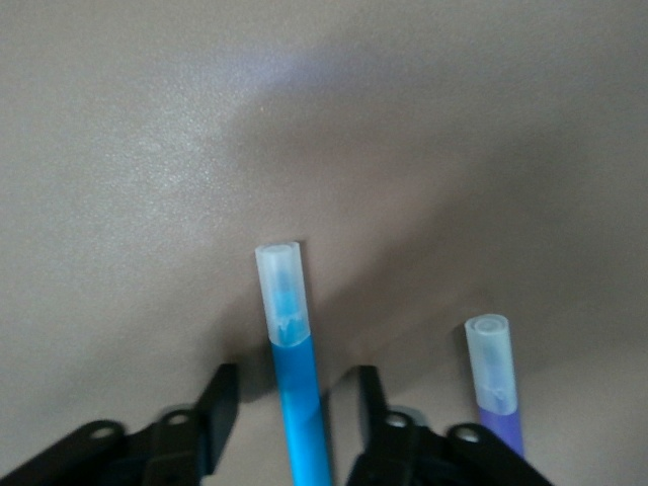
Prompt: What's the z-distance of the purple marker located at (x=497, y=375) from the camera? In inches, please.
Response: 5.8 in.

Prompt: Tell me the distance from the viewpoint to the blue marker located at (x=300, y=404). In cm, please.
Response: 14.8 cm.

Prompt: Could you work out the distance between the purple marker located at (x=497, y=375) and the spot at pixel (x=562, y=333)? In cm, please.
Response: 3.2 cm.

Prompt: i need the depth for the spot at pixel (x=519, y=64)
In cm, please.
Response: 12.8 cm.

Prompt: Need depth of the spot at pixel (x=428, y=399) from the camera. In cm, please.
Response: 15.9 cm.

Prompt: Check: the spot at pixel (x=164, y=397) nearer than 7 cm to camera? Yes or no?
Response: No.

